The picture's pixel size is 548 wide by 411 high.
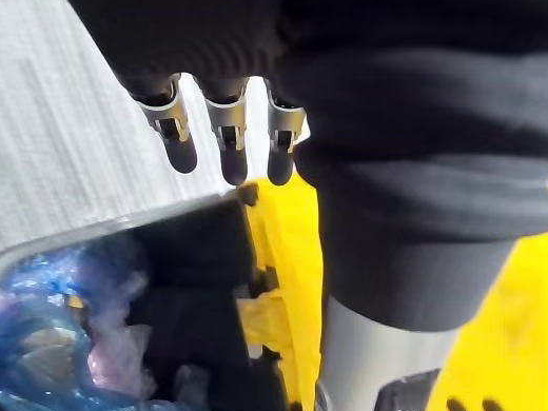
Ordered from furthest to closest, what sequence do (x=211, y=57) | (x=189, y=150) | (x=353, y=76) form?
(x=189, y=150) > (x=211, y=57) > (x=353, y=76)

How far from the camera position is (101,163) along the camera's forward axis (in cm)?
61.3

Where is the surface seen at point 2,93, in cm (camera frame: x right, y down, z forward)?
(-41.3, -17.0, 52.0)

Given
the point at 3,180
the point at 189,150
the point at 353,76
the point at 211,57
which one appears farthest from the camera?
the point at 3,180

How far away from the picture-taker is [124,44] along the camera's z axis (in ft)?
0.260

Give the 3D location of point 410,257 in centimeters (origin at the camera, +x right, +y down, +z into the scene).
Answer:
(3.1, 1.2, 7.1)

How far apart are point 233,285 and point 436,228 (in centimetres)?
44.0

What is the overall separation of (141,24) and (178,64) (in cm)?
1.3

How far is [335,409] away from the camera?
106 mm

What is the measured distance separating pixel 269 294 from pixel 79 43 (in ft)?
1.820

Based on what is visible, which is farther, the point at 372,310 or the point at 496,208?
the point at 372,310

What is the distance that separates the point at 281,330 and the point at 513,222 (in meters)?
0.435

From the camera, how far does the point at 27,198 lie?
20.85 inches

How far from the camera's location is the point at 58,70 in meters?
0.577

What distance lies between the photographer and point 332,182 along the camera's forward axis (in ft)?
0.234

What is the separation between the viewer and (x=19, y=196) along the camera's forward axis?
52.4 centimetres

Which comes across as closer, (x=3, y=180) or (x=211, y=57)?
(x=211, y=57)

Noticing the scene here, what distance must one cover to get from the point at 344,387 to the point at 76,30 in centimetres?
72.3

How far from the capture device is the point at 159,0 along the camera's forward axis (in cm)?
6.4

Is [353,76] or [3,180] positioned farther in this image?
[3,180]

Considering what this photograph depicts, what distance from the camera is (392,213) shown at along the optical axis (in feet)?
0.214

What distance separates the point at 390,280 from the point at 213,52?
6.9 centimetres

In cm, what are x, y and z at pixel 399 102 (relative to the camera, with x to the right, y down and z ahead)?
(2.2, -1.8, 5.4)
